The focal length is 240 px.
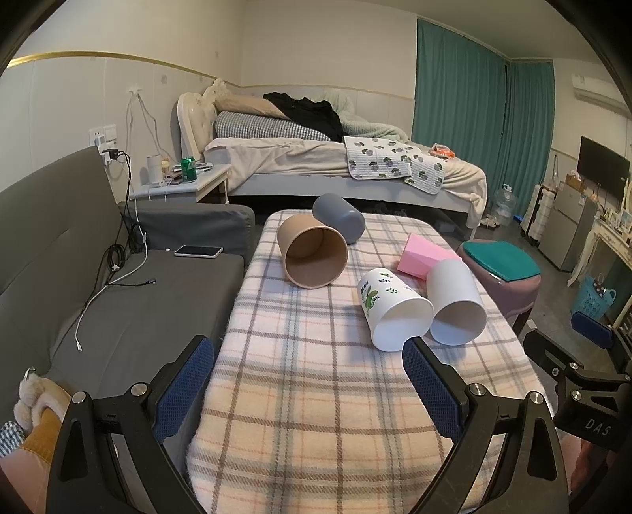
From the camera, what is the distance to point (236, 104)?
55.77 inches

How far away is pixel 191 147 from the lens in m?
1.253

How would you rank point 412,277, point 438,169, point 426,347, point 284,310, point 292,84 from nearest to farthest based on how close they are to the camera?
1. point 426,347
2. point 284,310
3. point 412,277
4. point 438,169
5. point 292,84

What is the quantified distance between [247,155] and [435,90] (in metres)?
2.642

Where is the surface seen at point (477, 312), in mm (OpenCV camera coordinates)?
(195, 48, 226)

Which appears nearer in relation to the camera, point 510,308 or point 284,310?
point 284,310

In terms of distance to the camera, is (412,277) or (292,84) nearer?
(412,277)

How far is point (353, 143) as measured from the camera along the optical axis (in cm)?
135.3

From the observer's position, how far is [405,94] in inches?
85.80

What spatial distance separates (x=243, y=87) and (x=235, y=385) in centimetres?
301.6

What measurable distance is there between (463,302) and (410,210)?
5.753 ft

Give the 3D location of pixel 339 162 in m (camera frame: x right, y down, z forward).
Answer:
(0.198, -0.657, 1.373)

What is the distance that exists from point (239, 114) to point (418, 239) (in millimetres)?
1649

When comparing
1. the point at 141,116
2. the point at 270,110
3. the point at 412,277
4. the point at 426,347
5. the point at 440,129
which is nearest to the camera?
the point at 426,347

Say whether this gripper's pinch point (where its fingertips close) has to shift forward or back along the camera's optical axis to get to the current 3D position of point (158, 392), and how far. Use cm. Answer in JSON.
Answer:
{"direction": "back", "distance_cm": 6.6}

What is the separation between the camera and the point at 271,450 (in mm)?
156

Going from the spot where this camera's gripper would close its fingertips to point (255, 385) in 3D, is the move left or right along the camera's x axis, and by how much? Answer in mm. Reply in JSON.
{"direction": "left", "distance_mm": 48}

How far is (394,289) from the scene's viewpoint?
0.777 feet

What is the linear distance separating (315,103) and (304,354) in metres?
1.792

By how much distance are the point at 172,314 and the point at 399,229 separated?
0.581m

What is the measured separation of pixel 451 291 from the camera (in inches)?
9.27

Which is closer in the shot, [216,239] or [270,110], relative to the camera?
[216,239]

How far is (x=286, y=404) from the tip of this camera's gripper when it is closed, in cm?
10.7

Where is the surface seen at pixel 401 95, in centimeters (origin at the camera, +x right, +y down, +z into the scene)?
(113.1, -209.8, 218.9)

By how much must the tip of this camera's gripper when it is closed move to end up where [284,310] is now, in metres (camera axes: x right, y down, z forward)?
(-0.028, 0.014, 0.166)

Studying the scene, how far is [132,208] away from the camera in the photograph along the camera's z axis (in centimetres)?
71.4

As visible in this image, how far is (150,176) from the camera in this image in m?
0.951
